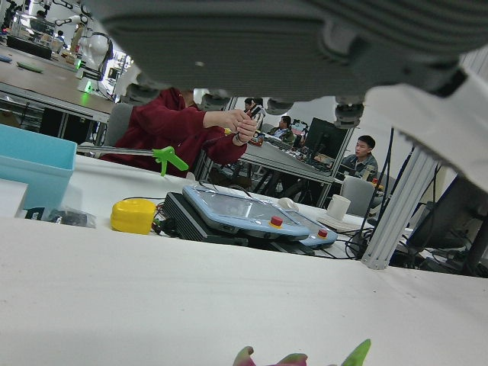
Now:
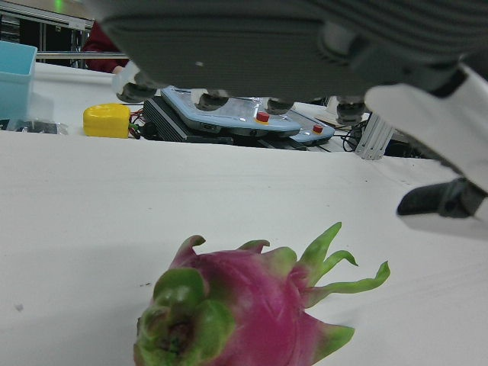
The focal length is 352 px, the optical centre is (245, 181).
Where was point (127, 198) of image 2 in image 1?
[162, 298]
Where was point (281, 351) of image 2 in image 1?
out of view
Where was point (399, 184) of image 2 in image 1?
[405, 296]
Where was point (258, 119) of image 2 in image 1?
[272, 222]
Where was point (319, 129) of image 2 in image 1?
[324, 233]
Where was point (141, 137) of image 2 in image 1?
[161, 232]
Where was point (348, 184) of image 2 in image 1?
[359, 294]
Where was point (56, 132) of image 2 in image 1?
[86, 223]
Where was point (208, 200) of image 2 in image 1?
[234, 304]
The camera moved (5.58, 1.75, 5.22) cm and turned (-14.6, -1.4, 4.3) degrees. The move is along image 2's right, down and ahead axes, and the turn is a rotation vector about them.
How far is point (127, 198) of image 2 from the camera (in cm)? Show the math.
Match in image 1: (162, 298)
Lens distortion: small
Without the rotation = (162, 298) rotated by (14.6, 1.4, -4.3) degrees = (180, 209)
Disparity in x = 180 - 127 = 53 px
Pixels from centre = 180 - 245 = -65 px
Depth = (focal length * move right - pixels from centre * move ahead) / disparity = (352 * 5.58 - (-65) * 5.22) / 53 = (1964.16 - (-339.3)) / 53 = 2303.46 / 53 = 43.5 cm
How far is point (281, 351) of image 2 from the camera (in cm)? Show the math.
Match in image 1: out of view, so can't triangulate
Estimated depth ~ 20.0 cm
